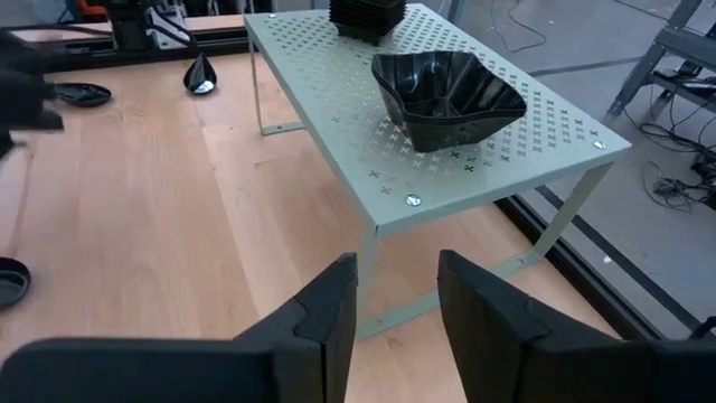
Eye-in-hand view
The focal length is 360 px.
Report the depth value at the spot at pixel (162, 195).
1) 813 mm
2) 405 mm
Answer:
2
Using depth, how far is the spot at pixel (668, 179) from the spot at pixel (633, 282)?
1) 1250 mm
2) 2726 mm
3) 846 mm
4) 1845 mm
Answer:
3
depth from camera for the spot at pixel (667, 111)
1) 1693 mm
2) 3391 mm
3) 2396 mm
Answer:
3
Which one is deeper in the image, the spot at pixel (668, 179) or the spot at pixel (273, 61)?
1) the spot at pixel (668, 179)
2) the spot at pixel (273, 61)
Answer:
1
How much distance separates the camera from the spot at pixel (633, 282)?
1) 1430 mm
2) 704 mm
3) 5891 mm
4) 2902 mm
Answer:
1
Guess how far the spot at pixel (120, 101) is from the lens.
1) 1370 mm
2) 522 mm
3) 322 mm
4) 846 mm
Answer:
2
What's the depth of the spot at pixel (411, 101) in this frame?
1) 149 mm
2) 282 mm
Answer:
2
